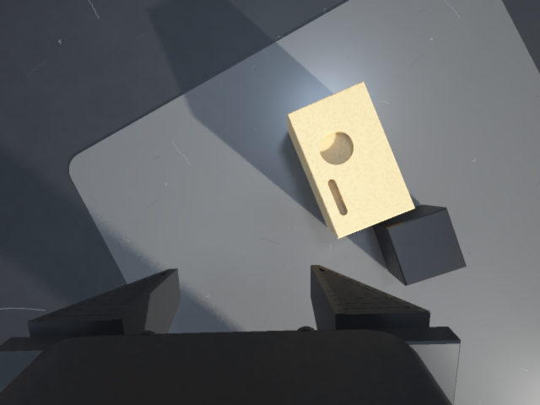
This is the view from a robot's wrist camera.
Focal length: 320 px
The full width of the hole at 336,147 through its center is 1.9 centimeters.
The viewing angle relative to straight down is 4°.
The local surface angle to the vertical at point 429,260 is 90°.
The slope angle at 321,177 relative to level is 0°.
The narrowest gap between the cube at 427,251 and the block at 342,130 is 0.8 centimeters.
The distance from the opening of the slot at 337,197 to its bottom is 0.5 centimeters.
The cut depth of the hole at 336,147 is 0.5 centimeters.
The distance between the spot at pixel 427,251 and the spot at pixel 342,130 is 9.1 centimeters.
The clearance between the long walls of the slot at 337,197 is 0.5 centimeters.
